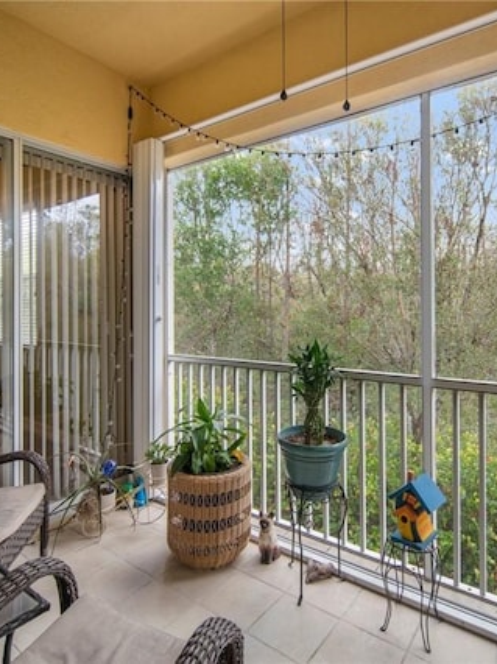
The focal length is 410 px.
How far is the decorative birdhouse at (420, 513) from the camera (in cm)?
170.4
